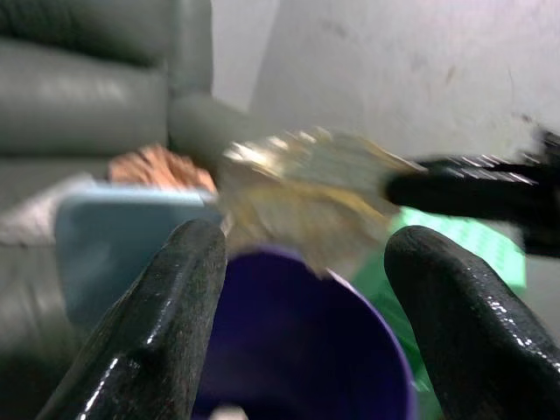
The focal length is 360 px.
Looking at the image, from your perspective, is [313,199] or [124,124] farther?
[124,124]

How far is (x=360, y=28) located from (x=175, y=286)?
3.949ft

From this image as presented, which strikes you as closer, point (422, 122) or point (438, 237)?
point (438, 237)

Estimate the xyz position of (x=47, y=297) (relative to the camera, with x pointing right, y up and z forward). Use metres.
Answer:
(-0.306, -0.116, 0.454)

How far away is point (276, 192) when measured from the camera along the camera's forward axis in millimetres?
235

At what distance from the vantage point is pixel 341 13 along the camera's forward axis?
1135mm

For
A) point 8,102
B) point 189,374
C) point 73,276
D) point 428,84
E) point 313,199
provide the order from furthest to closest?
1. point 428,84
2. point 8,102
3. point 73,276
4. point 313,199
5. point 189,374

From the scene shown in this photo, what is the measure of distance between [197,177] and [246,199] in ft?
1.887

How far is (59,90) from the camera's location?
0.800 meters

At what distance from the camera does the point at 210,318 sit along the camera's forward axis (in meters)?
0.086

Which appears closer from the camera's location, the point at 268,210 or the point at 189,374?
the point at 189,374

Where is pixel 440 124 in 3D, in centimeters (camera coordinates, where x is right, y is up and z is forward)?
(41.7, 22.2, 94.8)

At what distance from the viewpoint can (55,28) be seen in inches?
30.98

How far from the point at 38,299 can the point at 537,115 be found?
3.333ft

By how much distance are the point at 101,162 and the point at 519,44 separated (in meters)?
1.017

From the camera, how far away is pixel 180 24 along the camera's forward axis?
0.933 meters

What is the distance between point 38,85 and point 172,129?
0.989 ft

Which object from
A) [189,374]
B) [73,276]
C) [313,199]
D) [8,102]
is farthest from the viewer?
[8,102]

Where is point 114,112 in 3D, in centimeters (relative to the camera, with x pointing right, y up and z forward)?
(-40.3, 22.5, 83.7)

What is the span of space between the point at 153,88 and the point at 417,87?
0.708 m

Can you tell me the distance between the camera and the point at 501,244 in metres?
0.729

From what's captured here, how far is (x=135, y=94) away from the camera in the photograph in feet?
2.831

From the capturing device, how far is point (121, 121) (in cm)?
84.5
